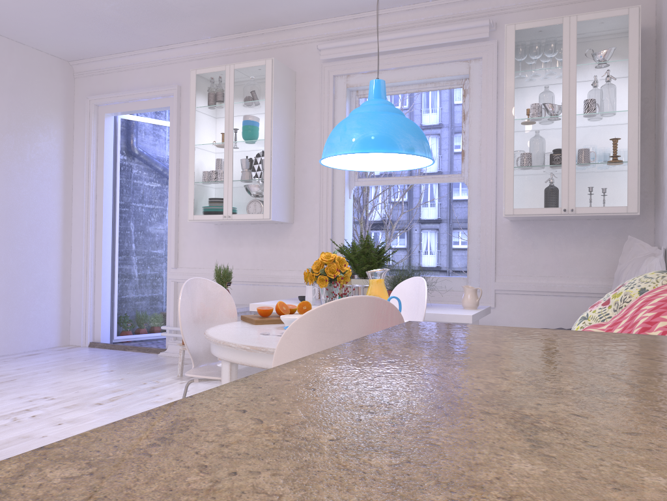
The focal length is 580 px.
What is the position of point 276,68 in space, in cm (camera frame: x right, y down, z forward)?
(-46, -147, 469)

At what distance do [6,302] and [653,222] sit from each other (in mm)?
5430

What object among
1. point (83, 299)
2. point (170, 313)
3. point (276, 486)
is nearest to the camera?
point (276, 486)

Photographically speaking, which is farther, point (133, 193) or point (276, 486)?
point (133, 193)

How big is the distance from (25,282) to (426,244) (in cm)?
487

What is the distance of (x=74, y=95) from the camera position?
6042 millimetres

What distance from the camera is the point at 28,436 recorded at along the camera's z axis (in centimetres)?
299

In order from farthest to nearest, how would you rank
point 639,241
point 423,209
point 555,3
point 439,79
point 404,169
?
point 423,209 → point 439,79 → point 555,3 → point 639,241 → point 404,169

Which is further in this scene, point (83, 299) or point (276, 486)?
point (83, 299)

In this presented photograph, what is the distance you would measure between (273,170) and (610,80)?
8.16 ft

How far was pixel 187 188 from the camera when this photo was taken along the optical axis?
5444 mm

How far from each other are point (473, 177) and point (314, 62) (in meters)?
1.69

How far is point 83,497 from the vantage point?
0.78 ft

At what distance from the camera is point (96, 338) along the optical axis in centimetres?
593

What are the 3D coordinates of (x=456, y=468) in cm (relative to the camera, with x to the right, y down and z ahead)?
(6, 10, 28)

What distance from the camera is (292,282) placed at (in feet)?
16.3

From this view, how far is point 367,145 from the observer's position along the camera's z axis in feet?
8.49

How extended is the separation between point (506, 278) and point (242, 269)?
229cm

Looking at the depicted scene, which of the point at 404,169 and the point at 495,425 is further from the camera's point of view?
the point at 404,169

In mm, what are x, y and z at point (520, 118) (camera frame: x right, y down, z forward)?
(1257, -886, 3878)

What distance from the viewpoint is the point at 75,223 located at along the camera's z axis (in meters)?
6.01

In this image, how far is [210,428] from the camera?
34 centimetres

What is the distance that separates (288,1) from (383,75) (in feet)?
3.07
